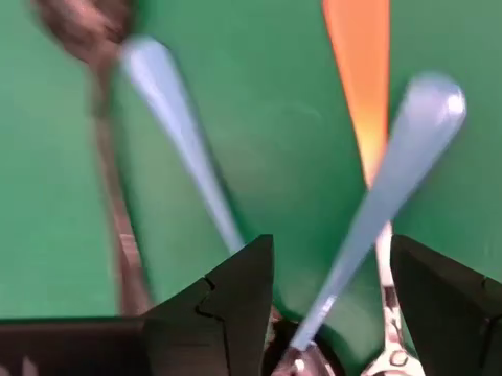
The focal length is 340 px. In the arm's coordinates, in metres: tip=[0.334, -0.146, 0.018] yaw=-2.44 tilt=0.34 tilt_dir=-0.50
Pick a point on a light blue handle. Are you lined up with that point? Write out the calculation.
Light blue handle: pixel (383, 198)
Going straight down, the gripper lands at: (334, 239)
Offset right in the image ≈ 0.017 m
Offset up in the image ≈ 0.016 m
Image right, in the arm's axes = (cos(yaw), sin(yaw)) = (cos(-2.44), sin(-2.44)) = (-0.764, -0.645)
Image up, in the arm's axes = (-sin(yaw), cos(yaw)) = (0.645, -0.764)
Move = offset right × image right + offset up × image up = 0.017 × (-0.764, -0.645) + 0.016 × (0.645, -0.764) = (-0.003, -0.023) m
New position = tip + move = (0.334, -0.146) + (-0.003, -0.023) = (0.331, -0.169) m
Distance to move = √((-0.003)² + (-0.023)²) = 0.023 m
Lined up (within 0.02 m)? 0.023 ≥ 0.02, so no
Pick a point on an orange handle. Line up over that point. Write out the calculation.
Orange handle: pixel (361, 63)
Going straight down, the gripper lands at: (334, 239)
Offset right in the image ≈ 0.010 m
Offset up in the image ≈ 0.064 m
Image right, in the arm's axes = (cos(yaw), sin(yaw)) = (cos(-2.44), sin(-2.44)) = (-0.764, -0.645)
Image up, in the arm's axes = (-sin(yaw), cos(yaw)) = (0.645, -0.764)
Move = offset right × image right + offset up × image up = 0.010 × (-0.764, -0.645) + 0.064 × (0.645, -0.764) = (0.034, -0.055) m
New position = tip + move = (0.334, -0.146) + (0.034, -0.055) = (0.368, -0.201) m
Distance to move = √(0.034² + (-0.055)²) = 0.065 m
Already lined up (within 0.02 m)? 0.065 ≥ 0.02, so no
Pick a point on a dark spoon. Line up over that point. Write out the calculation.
Dark spoon: pixel (105, 124)
Going straight down, the gripper lands at: (334, 239)
Offset right in the image ≈ -0.092 m
Offset up in the image ≈ 0.045 m
Image right, in the arm's axes = (cos(yaw), sin(yaw)) = (cos(-2.44), sin(-2.44)) = (-0.764, -0.645)
Image up, in the arm's axes = (-sin(yaw), cos(yaw)) = (0.645, -0.764)
Move = offset right × image right + offset up × image up = -0.092 × (-0.764, -0.645) + 0.045 × (0.645, -0.764) = (0.099, 0.025) m
New position = tip + move = (0.334, -0.146) + (0.099, 0.025) = (0.433, -0.121) m
Distance to move = √(0.099² + 0.025²) = 0.102 m
Already lined up (within 0.02 m)? 0.102 ≥ 0.02, so no
